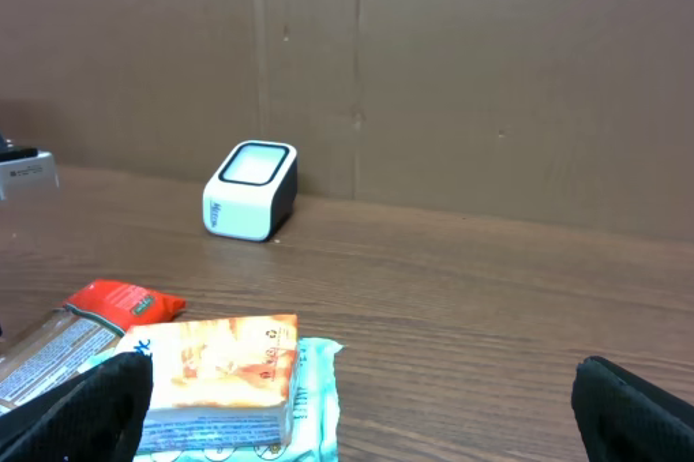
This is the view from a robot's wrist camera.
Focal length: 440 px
the packet near x=115, y=305 left-right relation to gripper: Left
the packet near x=115, y=305 distance along gripper axis: 8.7 in
